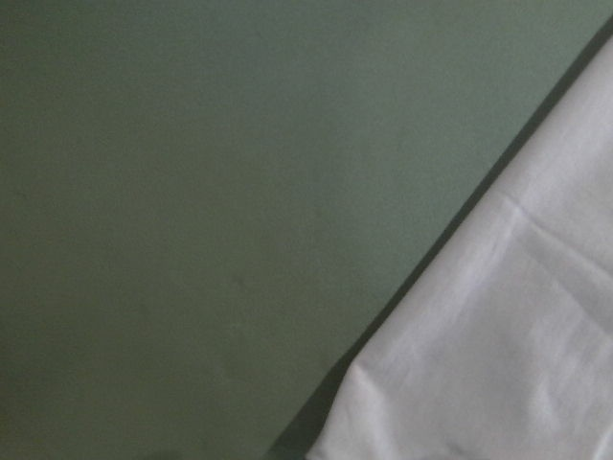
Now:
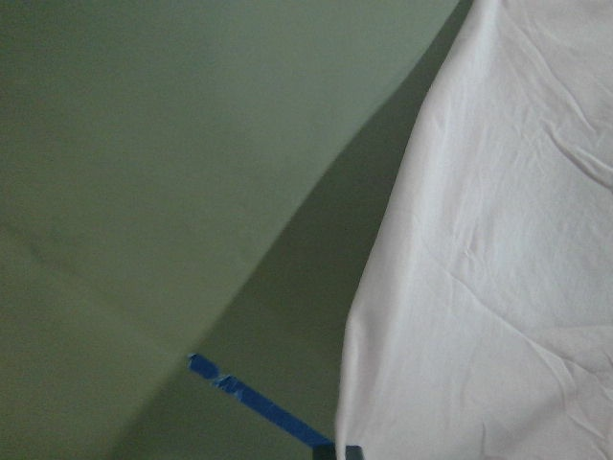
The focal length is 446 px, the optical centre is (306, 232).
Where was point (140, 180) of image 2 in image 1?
[79, 228]
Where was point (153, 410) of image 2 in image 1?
out of view
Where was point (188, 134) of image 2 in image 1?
[162, 163]
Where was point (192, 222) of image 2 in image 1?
[150, 302]
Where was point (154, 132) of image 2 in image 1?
[112, 156]
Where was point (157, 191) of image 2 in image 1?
[103, 247]
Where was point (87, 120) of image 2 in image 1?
[15, 130]
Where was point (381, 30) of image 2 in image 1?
[480, 27]
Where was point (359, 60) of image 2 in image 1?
[442, 70]
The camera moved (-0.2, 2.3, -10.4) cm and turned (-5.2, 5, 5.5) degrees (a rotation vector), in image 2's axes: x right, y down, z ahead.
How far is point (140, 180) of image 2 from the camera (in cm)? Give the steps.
Same point in image 1: (79, 228)
Lens distortion: small
With the camera's turn undone = (79, 228) rotated by (5.2, -5, -5.5) degrees = (26, 211)
Shift in x = 26 - 140 = -114 px
Pixels from centre = 26 - 306 = -280 px
Depth = (focal length * move right - pixels from centre * move ahead) / shift = (446 * (-0.2) - (-280) * (-10.4)) / (-114) = (-89.2 - 2912) / (-114) = -3001.2 / (-114) = 26.3 cm
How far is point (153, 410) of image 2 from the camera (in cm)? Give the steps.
Same point in image 1: out of view, so can't triangulate
Depth by eye ≈ 26.2 cm
